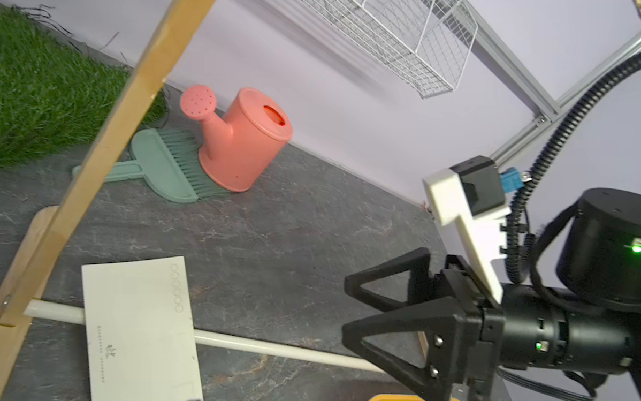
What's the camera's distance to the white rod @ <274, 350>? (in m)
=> 0.446 m
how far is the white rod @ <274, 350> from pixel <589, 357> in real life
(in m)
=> 0.329 m
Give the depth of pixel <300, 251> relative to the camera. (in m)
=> 0.593 m
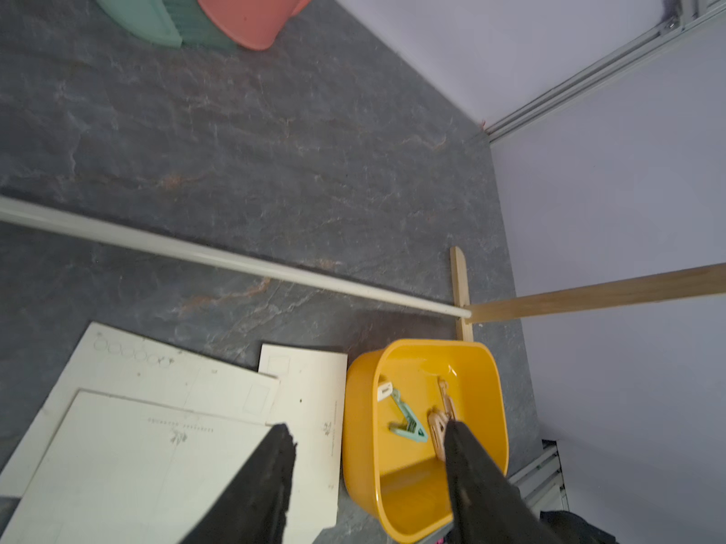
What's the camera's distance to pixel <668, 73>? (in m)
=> 0.583 m
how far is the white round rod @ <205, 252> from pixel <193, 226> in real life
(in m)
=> 0.035 m
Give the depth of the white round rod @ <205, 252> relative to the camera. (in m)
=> 0.246 m
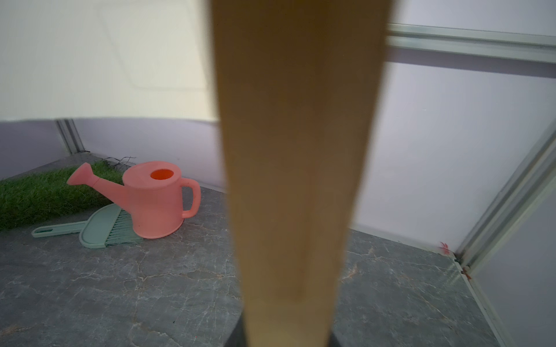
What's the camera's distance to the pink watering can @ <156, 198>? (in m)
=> 0.354 m
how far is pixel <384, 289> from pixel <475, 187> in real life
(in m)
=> 0.261 m
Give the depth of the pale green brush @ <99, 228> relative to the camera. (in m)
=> 0.394 m
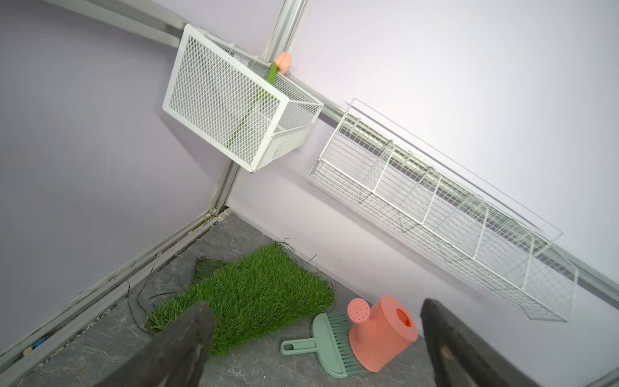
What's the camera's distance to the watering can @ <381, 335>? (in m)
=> 0.442 m
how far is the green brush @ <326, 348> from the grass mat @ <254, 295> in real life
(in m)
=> 0.187 m
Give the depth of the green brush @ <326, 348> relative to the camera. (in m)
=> 0.449 m
